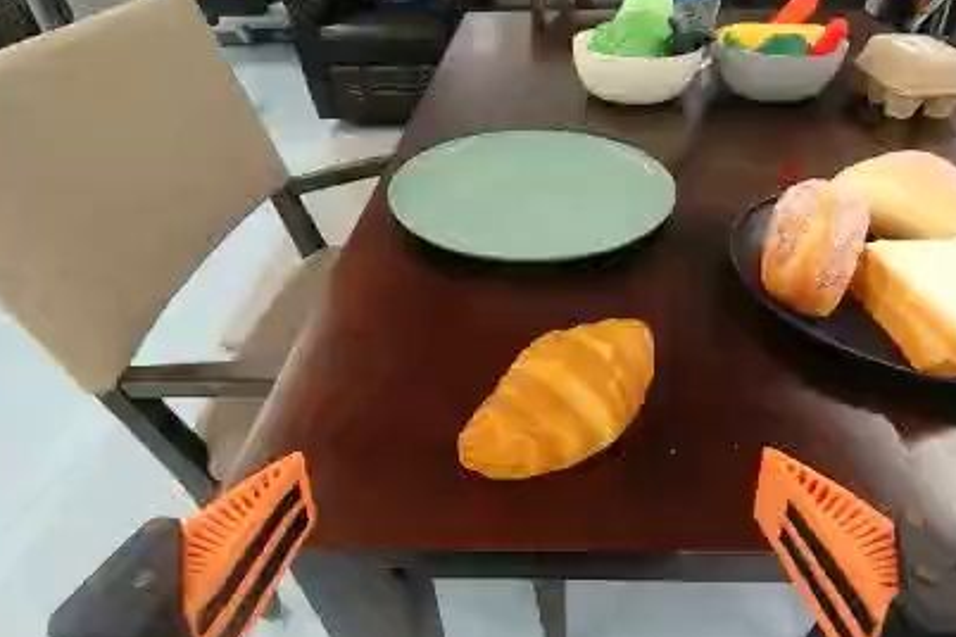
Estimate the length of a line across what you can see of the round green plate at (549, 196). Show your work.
Physical size ≈ 25.4 cm
Endpoints: (386, 196), (674, 196)
Size in pixels = 674 - 386 = 288 px
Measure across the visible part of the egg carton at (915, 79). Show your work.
Physical size ≈ 9.6 cm
Endpoints: (915, 36), (915, 115)
Size in pixels = 115 - 36 = 79 px
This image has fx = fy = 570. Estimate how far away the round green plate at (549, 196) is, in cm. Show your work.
Distance = focal length * physical size / size in pixels = 570 * 25.4 / 288 = 50.3 cm
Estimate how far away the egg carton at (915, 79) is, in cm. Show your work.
Distance = focal length * physical size / size in pixels = 570 * 9.6 / 79 = 69.3 cm
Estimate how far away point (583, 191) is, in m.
0.53
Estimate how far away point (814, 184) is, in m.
0.42
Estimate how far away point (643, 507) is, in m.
0.28
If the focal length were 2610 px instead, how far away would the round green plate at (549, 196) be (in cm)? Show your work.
Distance = focal length * physical size / size in pixels = 2610 * 25.4 / 288 = 230.2 cm
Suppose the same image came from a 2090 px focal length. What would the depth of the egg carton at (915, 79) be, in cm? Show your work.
Distance = focal length * physical size / size in pixels = 2090 * 9.6 / 79 = 254.0 cm
